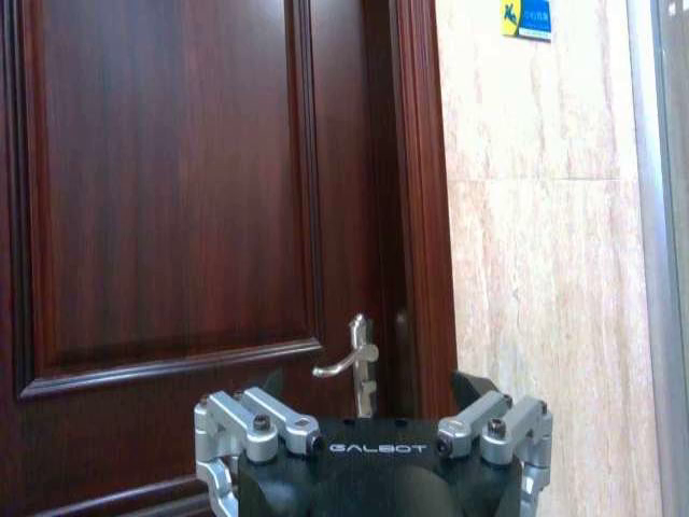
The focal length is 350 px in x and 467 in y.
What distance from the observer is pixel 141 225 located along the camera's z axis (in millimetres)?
546

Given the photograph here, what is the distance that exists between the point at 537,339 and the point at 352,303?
34.8 centimetres

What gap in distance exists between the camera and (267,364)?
586 mm

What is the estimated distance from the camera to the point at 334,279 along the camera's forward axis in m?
0.64

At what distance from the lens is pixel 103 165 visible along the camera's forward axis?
53.4 centimetres

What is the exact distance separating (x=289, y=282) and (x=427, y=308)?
240 millimetres

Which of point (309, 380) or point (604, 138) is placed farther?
point (604, 138)

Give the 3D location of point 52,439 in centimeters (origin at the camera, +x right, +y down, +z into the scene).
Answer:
(-43.0, 19.3, 49.2)

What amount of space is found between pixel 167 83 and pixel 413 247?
451 millimetres

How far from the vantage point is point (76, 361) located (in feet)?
1.67

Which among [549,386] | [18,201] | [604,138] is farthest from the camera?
[604,138]

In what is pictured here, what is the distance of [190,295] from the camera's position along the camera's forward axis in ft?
1.85

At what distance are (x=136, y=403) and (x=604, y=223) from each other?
0.90m

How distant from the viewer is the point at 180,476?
1.766 feet

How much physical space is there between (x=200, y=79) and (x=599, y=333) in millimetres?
829

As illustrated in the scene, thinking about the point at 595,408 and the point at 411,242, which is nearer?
the point at 411,242

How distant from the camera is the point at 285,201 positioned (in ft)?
2.03

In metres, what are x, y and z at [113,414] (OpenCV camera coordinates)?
(-0.359, 0.173, 0.515)

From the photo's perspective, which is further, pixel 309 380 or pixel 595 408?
pixel 595 408

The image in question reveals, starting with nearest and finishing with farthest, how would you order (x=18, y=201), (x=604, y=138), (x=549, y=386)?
(x=18, y=201) < (x=549, y=386) < (x=604, y=138)

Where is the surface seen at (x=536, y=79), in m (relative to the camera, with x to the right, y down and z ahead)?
(0.358, -0.265, 0.687)

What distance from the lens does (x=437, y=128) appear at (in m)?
0.58

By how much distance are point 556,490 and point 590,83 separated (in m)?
0.62
